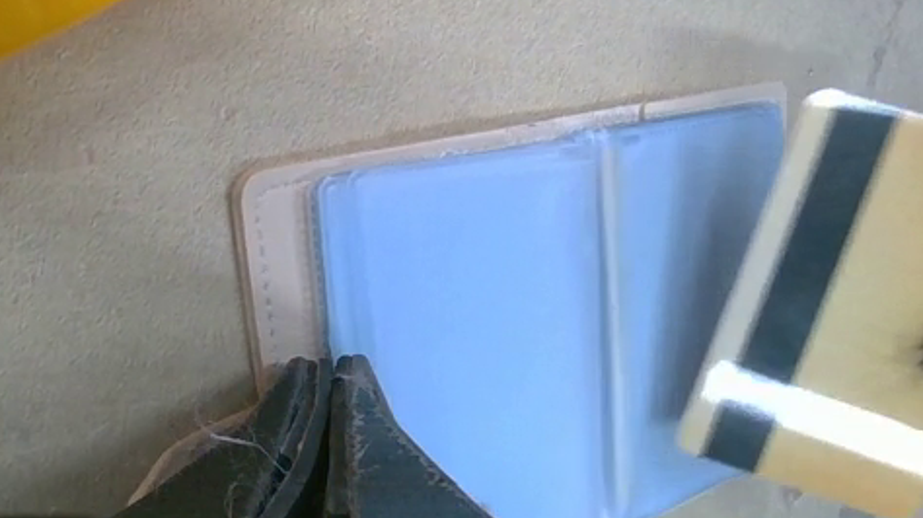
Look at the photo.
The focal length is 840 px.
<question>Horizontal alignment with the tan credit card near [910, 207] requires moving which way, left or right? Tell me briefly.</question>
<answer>Pretty sure it's right.</answer>
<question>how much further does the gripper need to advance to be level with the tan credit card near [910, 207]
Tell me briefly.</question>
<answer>4.3 cm in the pointing direction.</answer>
